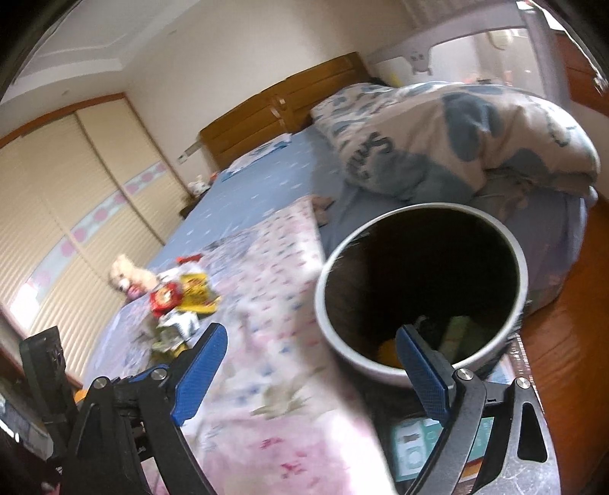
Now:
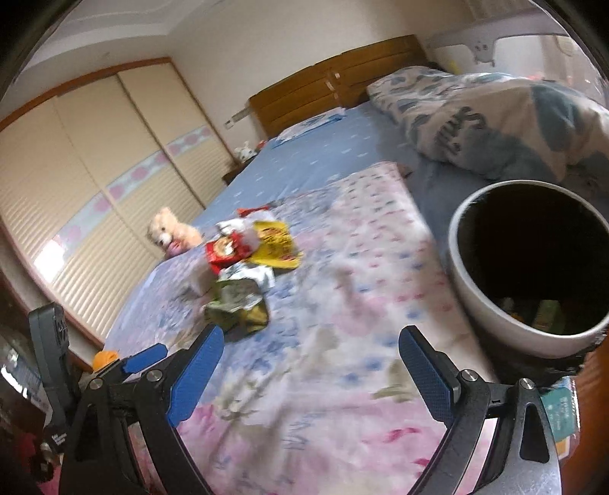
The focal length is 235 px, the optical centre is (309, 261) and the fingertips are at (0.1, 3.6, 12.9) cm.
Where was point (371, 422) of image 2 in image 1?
[252, 433]
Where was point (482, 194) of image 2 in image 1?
[367, 228]
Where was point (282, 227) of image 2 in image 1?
[203, 278]
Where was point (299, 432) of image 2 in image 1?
[211, 439]
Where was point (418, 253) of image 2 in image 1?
[300, 294]
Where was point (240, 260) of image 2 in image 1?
[174, 307]
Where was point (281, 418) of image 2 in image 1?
[200, 429]
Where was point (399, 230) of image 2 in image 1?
[291, 273]
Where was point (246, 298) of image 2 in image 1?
[174, 340]
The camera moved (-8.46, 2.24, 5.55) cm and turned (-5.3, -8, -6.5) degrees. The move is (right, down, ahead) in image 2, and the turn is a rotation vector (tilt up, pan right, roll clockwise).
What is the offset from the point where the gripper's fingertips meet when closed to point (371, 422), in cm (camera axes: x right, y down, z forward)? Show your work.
In image 1: (252, 433)
Lens distortion: too large to triangulate
Depth ~ 12.6 cm
Right of the camera ~ 4.2 cm
Down from the camera ~ 10.8 cm
From the fingertips = (right, down, depth) - fingertips = (4.2, 10.8, 12.6) - (0.1, 3.6, 12.9) = (4.1, 7.2, -0.3) cm
Between the fingers? no
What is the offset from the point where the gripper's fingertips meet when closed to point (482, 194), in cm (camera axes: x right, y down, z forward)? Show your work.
In image 1: (367, 228)
Lens distortion: too large to triangulate
Depth ~ 20.1 cm
Right of the camera ~ 19.3 cm
Down from the camera ~ -7.4 cm
From the fingertips = (right, down, depth) - fingertips = (19.3, -7.4, 20.1) - (0.1, 3.6, 12.9) = (19.2, -11.0, 7.2) cm
Between the fingers? no
